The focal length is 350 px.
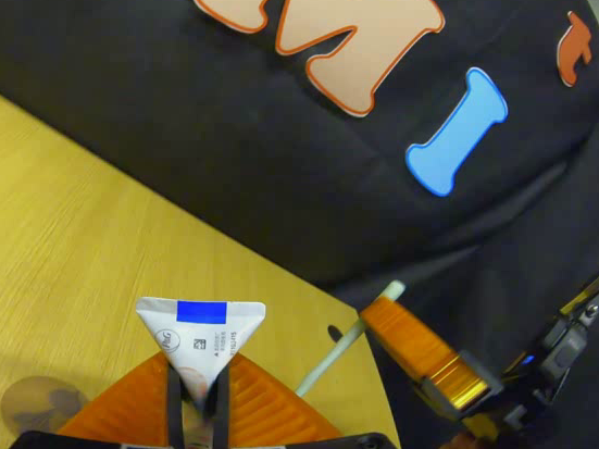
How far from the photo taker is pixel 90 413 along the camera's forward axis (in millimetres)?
74

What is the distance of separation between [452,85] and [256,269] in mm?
542

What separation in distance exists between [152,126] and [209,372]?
477mm

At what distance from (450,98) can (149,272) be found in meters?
0.611

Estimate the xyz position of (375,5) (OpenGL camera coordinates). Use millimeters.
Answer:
(147, 375, -438)

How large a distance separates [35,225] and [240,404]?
35.1 cm

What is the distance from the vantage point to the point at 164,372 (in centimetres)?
11.1

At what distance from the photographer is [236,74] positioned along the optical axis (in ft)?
1.510

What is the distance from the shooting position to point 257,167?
0.570 metres

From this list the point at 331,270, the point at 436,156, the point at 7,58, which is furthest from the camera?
the point at 331,270

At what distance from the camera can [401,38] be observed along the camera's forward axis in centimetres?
48.2

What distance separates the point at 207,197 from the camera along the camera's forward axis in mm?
586

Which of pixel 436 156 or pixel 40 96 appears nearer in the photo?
pixel 40 96

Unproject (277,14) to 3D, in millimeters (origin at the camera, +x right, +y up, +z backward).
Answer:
(-10, 338, -416)

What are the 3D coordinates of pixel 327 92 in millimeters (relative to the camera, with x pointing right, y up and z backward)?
(54, 231, -514)

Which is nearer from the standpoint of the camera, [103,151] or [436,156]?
[103,151]

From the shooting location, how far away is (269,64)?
46.4 cm

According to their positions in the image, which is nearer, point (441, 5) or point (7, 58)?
point (7, 58)

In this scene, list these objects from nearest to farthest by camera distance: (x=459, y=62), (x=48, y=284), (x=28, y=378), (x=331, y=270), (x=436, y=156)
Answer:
(x=28, y=378)
(x=48, y=284)
(x=459, y=62)
(x=436, y=156)
(x=331, y=270)

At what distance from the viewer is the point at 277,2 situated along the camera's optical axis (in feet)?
1.327

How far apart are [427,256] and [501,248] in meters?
0.179

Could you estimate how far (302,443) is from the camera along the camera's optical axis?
0.235 ft

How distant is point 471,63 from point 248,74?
0.429 metres
